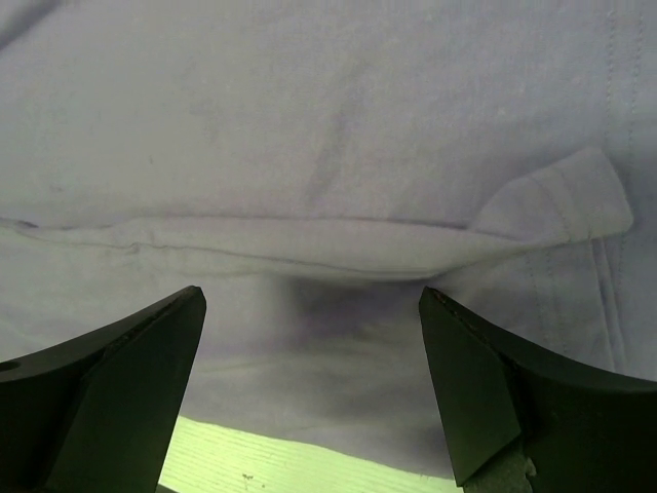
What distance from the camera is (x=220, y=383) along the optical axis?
235 mm

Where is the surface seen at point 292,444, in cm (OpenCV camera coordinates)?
(-2.1, 10.9, 22.7)

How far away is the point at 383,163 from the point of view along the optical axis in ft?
0.512

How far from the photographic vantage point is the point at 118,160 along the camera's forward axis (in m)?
0.213

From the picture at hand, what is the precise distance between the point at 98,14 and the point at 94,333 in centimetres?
17.2

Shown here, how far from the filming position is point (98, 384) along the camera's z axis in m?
0.081

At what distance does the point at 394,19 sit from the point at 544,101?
2.28 inches

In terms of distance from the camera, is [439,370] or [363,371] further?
[363,371]

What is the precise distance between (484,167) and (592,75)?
0.041 m

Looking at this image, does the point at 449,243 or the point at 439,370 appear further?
the point at 449,243

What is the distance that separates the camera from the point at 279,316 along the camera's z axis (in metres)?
0.201

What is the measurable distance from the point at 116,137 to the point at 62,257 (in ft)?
0.340

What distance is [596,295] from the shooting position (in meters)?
0.139

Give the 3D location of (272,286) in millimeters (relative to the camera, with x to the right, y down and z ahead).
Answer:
(-27, 16, 197)

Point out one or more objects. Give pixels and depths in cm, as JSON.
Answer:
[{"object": "folded hem", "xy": [553, 206], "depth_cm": 13.6}]

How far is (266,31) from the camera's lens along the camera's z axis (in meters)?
0.159

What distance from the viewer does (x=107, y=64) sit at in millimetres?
197

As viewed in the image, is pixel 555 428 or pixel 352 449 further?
pixel 352 449
